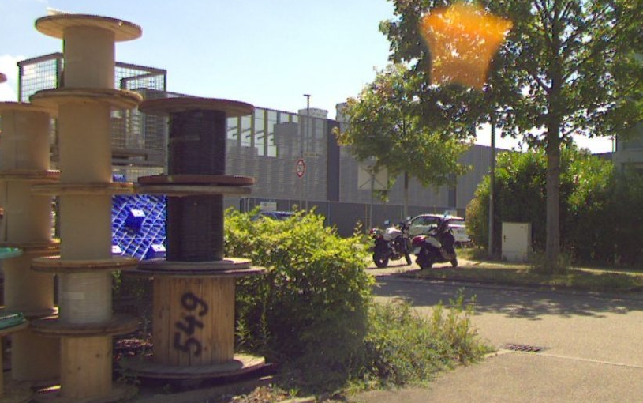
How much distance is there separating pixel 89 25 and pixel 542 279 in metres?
12.0

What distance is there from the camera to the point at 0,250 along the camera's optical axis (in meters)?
5.76

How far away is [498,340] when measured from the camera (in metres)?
9.43

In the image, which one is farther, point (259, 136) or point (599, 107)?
point (259, 136)

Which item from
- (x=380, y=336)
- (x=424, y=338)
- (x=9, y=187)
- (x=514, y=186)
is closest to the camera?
(x=9, y=187)

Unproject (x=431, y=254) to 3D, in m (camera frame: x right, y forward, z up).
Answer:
(2.75, 19.36, -1.26)

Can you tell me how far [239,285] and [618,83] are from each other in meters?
15.1

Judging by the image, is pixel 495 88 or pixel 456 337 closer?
pixel 456 337

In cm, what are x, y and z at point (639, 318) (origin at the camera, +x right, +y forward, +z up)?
(468, 1130, -165)

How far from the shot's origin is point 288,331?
8.11 metres

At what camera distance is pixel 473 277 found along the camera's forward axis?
16449 millimetres

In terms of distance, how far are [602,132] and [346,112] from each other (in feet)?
38.1

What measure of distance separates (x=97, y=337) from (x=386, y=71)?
923 inches

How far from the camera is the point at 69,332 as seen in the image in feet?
19.1

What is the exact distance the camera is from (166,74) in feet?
27.6

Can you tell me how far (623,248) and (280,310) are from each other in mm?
17564

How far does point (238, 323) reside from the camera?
331 inches

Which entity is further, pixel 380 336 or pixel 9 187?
pixel 380 336

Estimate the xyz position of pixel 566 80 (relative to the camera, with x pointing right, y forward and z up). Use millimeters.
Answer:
(6344, 19994, 2998)

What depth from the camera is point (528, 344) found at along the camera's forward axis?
9117 millimetres

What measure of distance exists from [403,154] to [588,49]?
412 inches

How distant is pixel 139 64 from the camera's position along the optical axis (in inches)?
320

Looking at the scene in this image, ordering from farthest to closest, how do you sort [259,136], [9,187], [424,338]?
[259,136] → [424,338] → [9,187]
